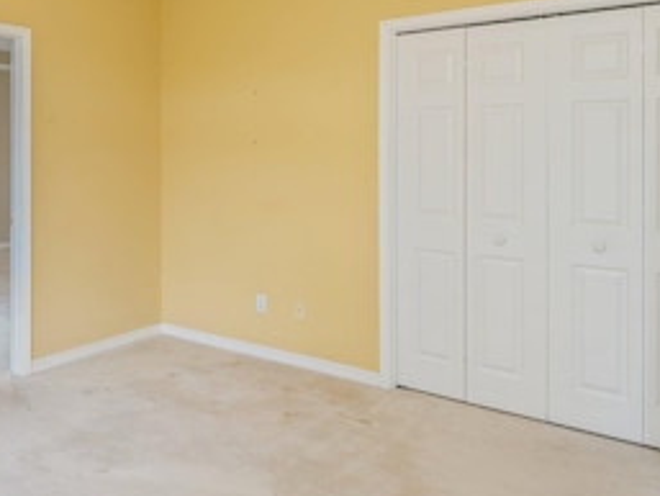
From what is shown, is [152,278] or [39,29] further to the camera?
[152,278]

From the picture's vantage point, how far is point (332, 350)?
15.1 ft

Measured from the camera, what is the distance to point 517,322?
13.6 feet

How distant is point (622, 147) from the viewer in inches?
150

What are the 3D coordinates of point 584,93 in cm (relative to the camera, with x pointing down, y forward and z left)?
(-81, 385, -120)

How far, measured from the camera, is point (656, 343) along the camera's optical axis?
3875mm

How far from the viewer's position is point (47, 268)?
4148 mm

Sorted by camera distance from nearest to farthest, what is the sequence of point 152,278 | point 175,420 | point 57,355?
point 175,420, point 57,355, point 152,278

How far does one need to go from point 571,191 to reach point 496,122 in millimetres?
511

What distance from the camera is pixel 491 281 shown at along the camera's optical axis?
418cm

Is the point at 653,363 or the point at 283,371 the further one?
the point at 283,371

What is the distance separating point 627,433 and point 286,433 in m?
1.64

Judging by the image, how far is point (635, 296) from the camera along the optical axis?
153 inches

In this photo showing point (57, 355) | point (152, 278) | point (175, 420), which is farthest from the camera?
point (152, 278)

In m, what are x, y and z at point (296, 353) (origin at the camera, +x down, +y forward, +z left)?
(0.69, 4.72, 0.28)

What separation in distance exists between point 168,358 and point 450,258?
1.95 m

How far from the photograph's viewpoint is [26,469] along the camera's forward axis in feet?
9.47

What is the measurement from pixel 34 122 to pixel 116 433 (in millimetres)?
1989

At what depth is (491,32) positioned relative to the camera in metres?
4.00

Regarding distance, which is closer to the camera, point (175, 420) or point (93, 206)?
point (175, 420)

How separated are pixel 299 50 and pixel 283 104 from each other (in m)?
0.37

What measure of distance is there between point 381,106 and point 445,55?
1.47 feet

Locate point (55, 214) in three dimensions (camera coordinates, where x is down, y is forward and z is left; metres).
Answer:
(-0.21, 4.17, 1.82)
